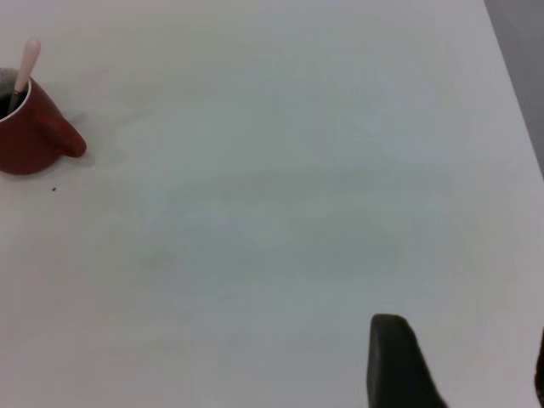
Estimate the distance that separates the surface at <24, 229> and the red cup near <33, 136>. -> ~9.6 centimetres
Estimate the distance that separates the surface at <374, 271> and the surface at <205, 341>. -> ~17.0 centimetres
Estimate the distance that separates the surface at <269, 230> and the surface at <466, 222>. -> ~19.4 centimetres
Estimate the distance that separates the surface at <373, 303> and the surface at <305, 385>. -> ~9.6 centimetres
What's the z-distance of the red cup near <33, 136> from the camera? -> ~50.4 centimetres
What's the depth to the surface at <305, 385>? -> ~44.5 centimetres
